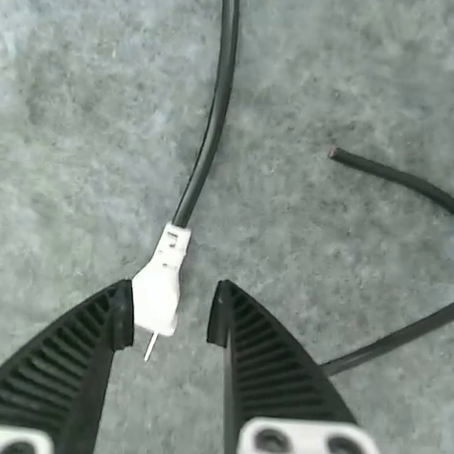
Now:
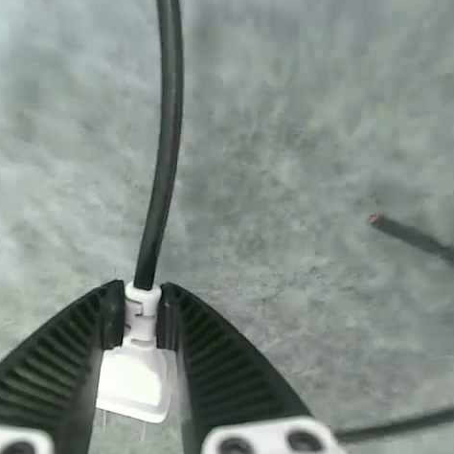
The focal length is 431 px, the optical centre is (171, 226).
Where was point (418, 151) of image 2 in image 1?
[357, 87]
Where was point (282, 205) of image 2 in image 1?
[251, 152]
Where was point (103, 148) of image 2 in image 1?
[93, 121]
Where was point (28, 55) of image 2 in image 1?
[25, 50]
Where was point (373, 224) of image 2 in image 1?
[334, 159]
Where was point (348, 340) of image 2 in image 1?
[337, 276]
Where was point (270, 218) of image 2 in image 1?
[243, 166]
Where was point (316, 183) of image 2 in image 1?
[276, 127]
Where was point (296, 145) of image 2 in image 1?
[252, 95]
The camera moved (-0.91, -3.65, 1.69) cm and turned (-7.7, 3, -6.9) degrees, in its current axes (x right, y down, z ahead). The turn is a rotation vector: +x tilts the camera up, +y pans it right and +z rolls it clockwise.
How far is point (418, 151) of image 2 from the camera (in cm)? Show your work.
Match in image 1: (357, 87)
Lens distortion: small
With the camera's turn undone = (357, 87) rotated by (7.7, -3, 6.9) degrees = (359, 47)
Shift in y = 47 - 151 = -104 px
Pixels from centre = 47 - 226 = -179 px
Depth = (focal length · move down - pixels from centre · move ahead) / shift = (431 · (-3.65) - (-179) · 1.69) / (-104) = (-1573.15 - (-302.51)) / (-104) = -1270.64 / (-104) = 12.2 cm
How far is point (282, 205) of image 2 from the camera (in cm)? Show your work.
Match in image 1: (251, 152)
Lens distortion: small
With the camera's turn undone = (251, 152) rotated by (7.7, -3, 6.9) degrees = (242, 101)
Shift in y = 101 - 205 = -104 px
Pixels from centre = 101 - 226 = -125 px
Depth = (focal length · move down - pixels from centre · move ahead) / shift = (431 · (-3.65) - (-125) · 1.69) / (-104) = (-1573.15 - (-211.25)) / (-104) = -1361.9 / (-104) = 13.1 cm
